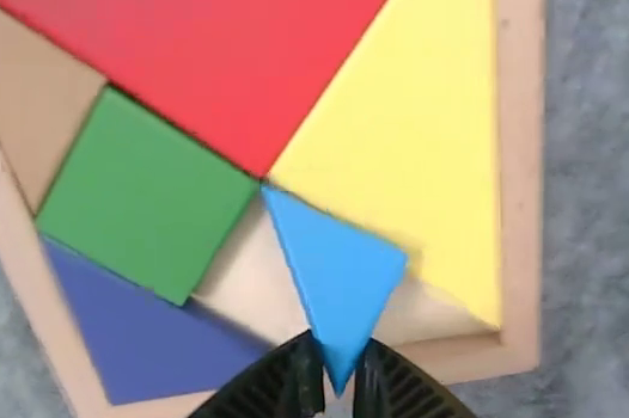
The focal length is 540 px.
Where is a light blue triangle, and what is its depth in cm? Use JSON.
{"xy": [337, 275], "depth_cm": 12.3}
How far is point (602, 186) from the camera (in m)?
0.146
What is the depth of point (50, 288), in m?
0.133
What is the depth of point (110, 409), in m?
0.149
